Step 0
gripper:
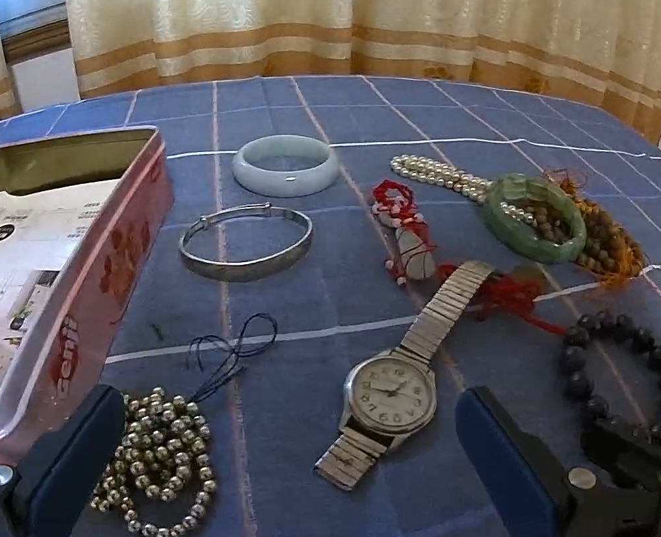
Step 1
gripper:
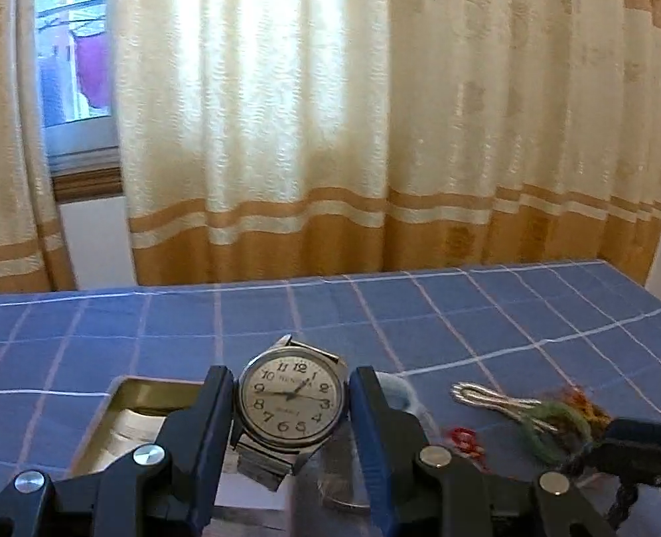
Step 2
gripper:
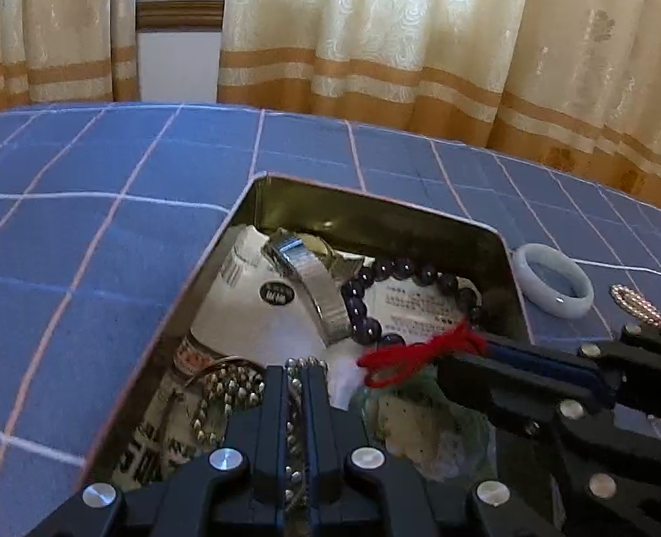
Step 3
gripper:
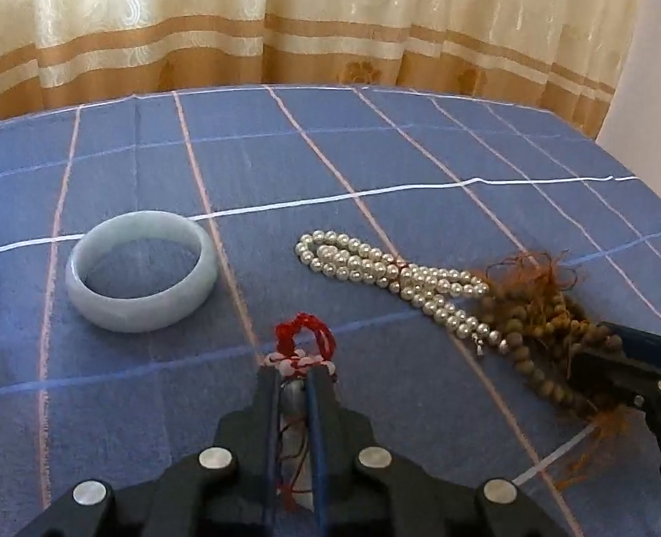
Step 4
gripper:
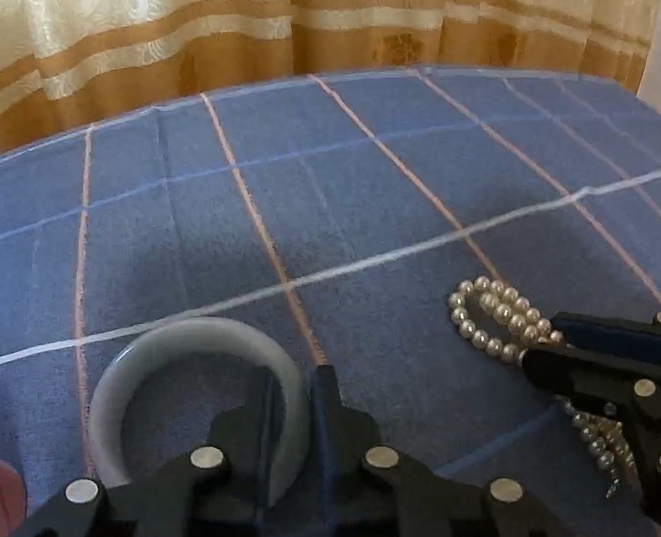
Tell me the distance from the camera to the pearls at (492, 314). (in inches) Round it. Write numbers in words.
Six inches
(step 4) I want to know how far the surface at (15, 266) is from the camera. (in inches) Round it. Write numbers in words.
Six inches
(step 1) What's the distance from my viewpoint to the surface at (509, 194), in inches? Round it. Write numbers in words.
Forty inches
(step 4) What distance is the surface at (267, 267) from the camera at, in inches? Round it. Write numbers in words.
Seven inches
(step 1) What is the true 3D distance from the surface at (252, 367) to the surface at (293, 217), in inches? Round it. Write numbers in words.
Twenty-nine inches
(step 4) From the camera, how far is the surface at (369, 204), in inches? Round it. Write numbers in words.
Eight inches
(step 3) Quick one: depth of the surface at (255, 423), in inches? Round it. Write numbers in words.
Four inches
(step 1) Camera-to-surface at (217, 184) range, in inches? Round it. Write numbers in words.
Twenty-nine inches
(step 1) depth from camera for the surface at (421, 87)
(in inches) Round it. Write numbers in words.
Thirty-two inches
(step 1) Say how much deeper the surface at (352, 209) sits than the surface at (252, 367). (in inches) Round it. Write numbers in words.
Thirty-one inches
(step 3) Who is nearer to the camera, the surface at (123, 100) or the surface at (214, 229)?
The surface at (214, 229)
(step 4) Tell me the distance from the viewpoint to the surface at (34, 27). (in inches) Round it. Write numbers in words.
Fourteen inches
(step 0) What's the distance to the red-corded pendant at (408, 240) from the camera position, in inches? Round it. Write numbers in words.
Nine inches
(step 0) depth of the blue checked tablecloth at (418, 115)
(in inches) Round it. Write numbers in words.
Fifteen inches
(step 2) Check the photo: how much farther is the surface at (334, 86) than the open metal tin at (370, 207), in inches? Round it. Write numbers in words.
Seventeen inches
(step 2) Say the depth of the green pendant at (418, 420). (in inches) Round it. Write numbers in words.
Seven inches
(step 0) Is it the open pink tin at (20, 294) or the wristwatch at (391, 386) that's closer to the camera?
The wristwatch
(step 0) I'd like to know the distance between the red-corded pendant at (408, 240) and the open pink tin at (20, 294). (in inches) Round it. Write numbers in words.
Eight inches
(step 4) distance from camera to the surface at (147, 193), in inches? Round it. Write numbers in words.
Eight inches
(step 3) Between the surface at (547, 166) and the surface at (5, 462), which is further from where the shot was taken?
The surface at (547, 166)
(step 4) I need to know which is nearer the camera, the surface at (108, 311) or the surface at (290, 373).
The surface at (290, 373)
